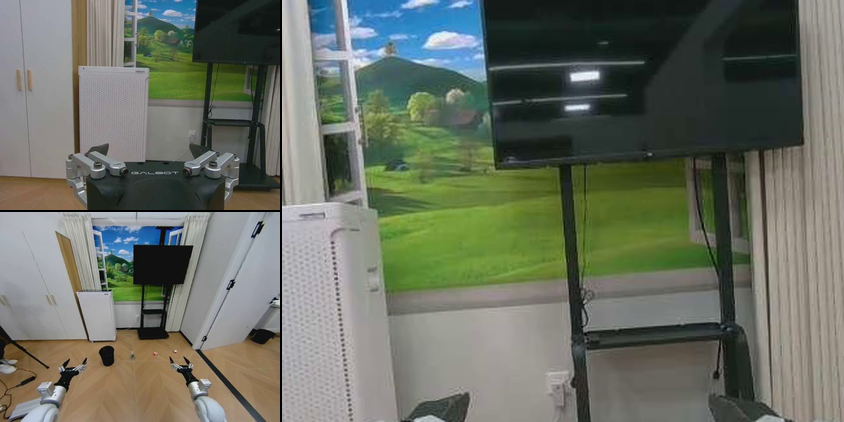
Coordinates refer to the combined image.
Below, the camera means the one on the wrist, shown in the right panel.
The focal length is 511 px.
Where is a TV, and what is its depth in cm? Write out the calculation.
Location: (639, 67)
Endpoints: (487, 74), (799, 54)
Apparent size = sqrt((799 - 487)^2 + (74 - 54)^2) = 313 px
True size ≈ 95.9 cm
Distance from the camera = focal length * true size / apparent size = 511 * 95.9 / 313 = 156.6 cm
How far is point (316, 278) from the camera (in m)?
1.37
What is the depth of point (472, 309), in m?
1.90
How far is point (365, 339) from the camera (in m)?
1.47
